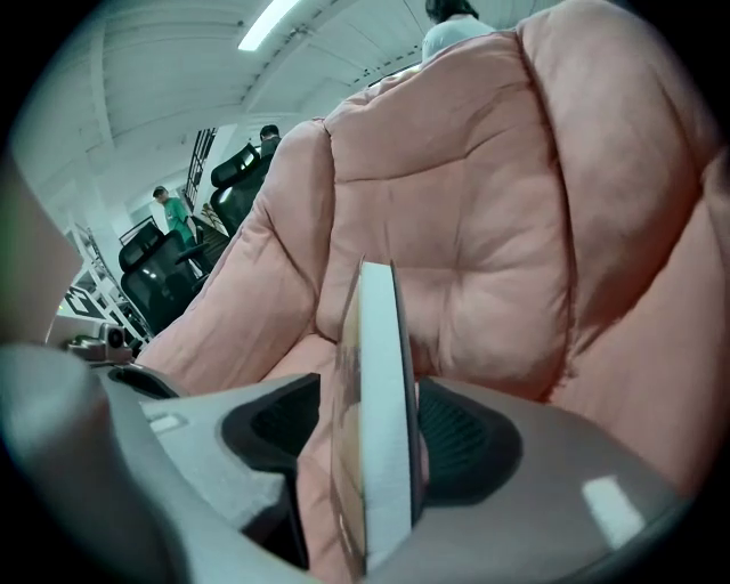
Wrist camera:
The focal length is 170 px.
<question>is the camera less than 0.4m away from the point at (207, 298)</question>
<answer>Yep</answer>
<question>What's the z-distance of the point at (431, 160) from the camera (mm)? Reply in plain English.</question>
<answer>The camera is separated from the point at (431, 160) by 194mm.</answer>
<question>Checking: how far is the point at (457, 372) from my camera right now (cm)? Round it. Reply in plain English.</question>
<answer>The point at (457, 372) lies at roughly 17cm from the camera.</answer>
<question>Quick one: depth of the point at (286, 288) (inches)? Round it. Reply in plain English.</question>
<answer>The point at (286, 288) lies at roughly 12in from the camera.</answer>
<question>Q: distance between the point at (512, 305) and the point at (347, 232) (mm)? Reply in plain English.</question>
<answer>From the point at (512, 305) to the point at (347, 232) it is 258mm.</answer>
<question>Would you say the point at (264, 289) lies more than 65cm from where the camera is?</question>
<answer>Nope</answer>
